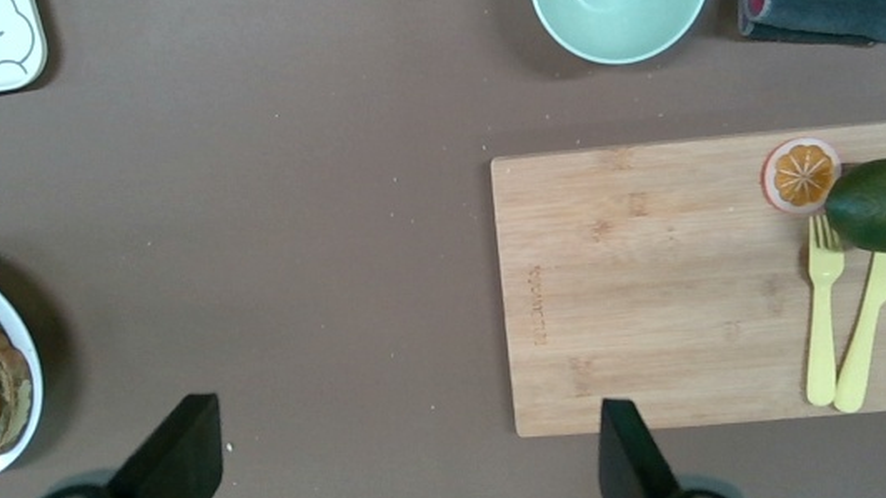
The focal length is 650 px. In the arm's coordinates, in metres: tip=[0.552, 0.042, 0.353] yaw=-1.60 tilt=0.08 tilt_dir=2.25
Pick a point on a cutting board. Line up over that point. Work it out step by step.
Cutting board: at (657, 285)
Spot straight below the gripper: (469, 178)
Offset right in the image ≈ 0.149 m
Offset up in the image ≈ -0.085 m
Image right, in the arm's axes = (cos(yaw), sin(yaw)) = (cos(-1.60), sin(-1.60)) = (-0.029, -1.000)
Image up, in the arm's axes = (-sin(yaw), cos(yaw)) = (1.000, -0.029)
Move = offset right × image right + offset up × image up = 0.149 × (-0.029, -1.000) + (-0.085) × (1.000, -0.029) = (-0.089, -0.147) m
Goal = tip + move = (0.552, 0.042) + (-0.089, -0.147) = (0.463, -0.105) m
Distance to move = √((-0.089)² + (-0.147)²) = 0.172 m
Lined up before the move (within 0.02 m)? 0.172 ≥ 0.02, so no
